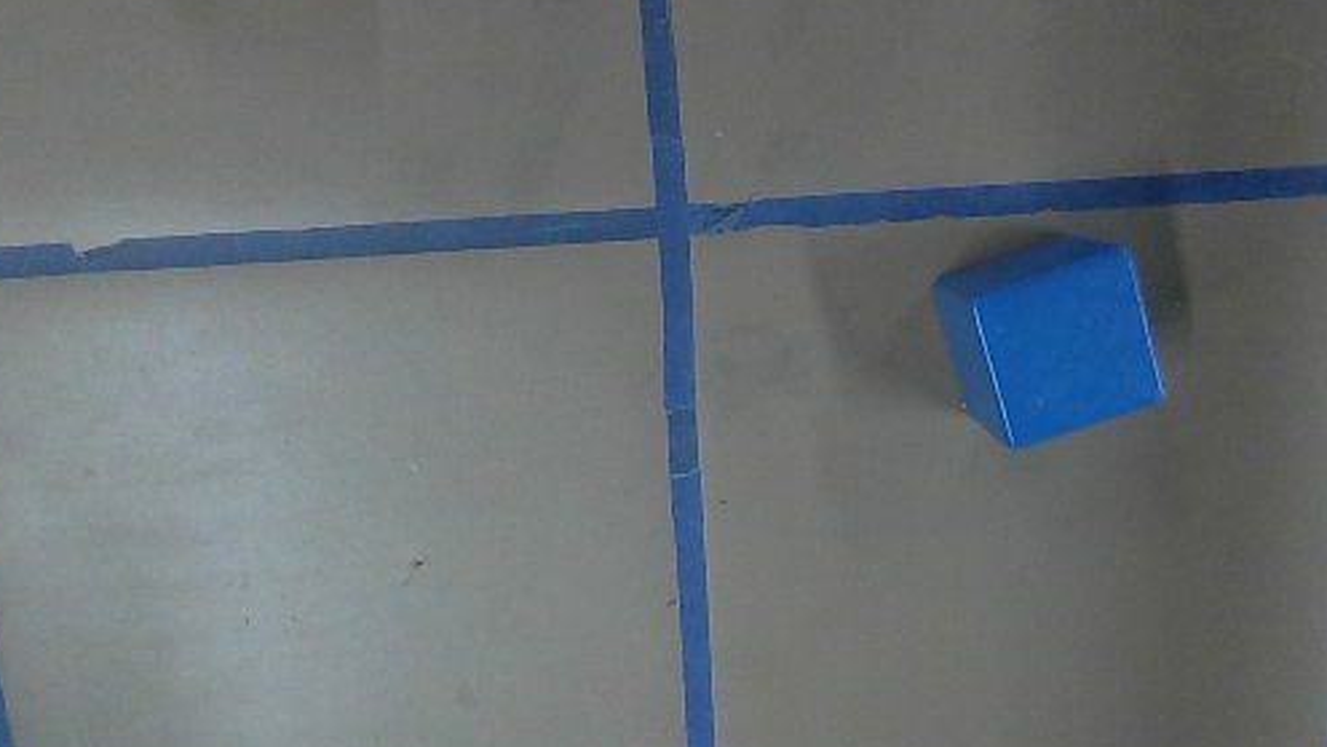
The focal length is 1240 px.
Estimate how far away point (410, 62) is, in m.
0.383
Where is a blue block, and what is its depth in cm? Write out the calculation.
Position in the image: (1047, 330)
Endpoints: (955, 368), (1142, 312)
Apparent size = √((1142 - 955)² + (368 - 312)²) = 195 px
Actual size ≈ 5.9 cm
Distance = focal length · actual size / apparent size = 1240 · 5.9 / 195 = 37.5 cm
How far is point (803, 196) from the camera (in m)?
0.399
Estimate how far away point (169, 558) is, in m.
0.420
